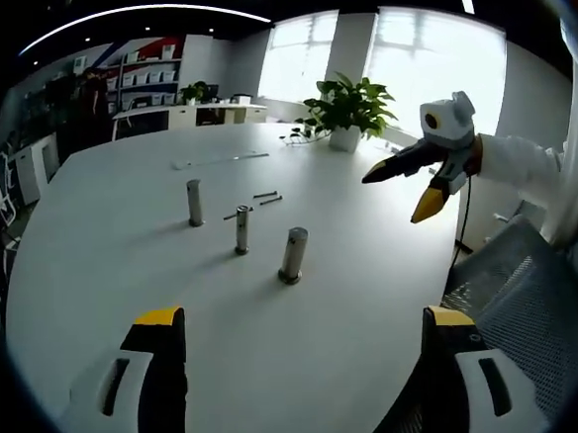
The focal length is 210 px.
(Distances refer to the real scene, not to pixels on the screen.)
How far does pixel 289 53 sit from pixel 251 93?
4.219 ft

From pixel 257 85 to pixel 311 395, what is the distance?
471.3cm

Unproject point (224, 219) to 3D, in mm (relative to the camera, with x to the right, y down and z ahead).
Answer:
(-100, 5, 313)

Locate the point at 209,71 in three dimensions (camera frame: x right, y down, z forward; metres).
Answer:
(-2.043, -3.628, 4.062)

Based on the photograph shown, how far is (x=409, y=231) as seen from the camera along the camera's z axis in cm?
37.1

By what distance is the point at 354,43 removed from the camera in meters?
2.007

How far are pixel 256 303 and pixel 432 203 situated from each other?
21.6cm

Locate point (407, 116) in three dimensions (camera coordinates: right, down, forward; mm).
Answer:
(1377, -1198, 1982)

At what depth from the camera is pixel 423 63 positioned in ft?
5.140

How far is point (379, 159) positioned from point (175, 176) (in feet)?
2.836

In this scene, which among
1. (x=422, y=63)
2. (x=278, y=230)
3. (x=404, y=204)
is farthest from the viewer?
(x=422, y=63)

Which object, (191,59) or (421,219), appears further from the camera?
(191,59)

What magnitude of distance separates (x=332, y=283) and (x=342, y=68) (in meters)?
3.015

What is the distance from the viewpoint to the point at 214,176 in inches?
17.61

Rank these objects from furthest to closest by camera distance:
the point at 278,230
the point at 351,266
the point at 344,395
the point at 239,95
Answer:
1. the point at 239,95
2. the point at 278,230
3. the point at 351,266
4. the point at 344,395

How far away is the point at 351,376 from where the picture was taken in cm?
14.1

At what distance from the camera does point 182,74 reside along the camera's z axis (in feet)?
11.934

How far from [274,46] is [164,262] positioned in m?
4.542

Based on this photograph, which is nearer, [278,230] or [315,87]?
[278,230]

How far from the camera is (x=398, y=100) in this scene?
1.992 meters

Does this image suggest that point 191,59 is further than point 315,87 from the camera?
Yes

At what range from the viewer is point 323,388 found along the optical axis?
0.131 m

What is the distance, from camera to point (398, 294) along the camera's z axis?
9.14 inches
